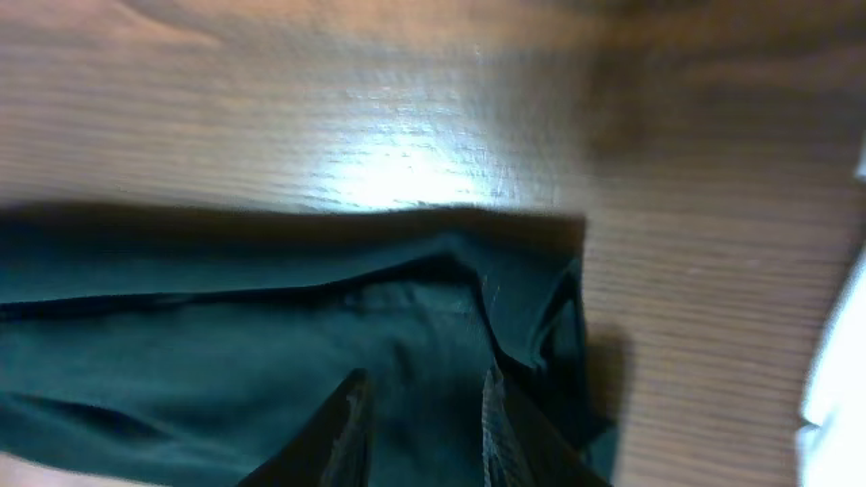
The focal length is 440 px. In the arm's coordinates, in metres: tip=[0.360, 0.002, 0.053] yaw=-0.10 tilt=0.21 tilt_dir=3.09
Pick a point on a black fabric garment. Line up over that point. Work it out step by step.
Black fabric garment: at (181, 349)
Spot straight below the gripper: (464, 279)
Error right in the picture ≈ -0.118 m
Error up in the picture ≈ -0.048 m
Picture right, in the arm's axes = (cos(yaw), sin(yaw)) = (cos(-0.10), sin(-0.10)) = (0.995, -0.100)
Picture up, in the arm's axes = (-sin(yaw), cos(yaw)) = (0.100, 0.995)
Move = error right × picture right + error up × picture up = -0.118 × (0.995, -0.100) + (-0.048) × (0.100, 0.995) = (-0.122, -0.036) m
New position = tip + move = (0.360, 0.002) + (-0.122, -0.036) = (0.238, -0.034) m
Distance to move = √((-0.122)² + (-0.036)²) = 0.127 m
Lined up before moving (within 0.02 m)? 0.127 ≥ 0.02, so no
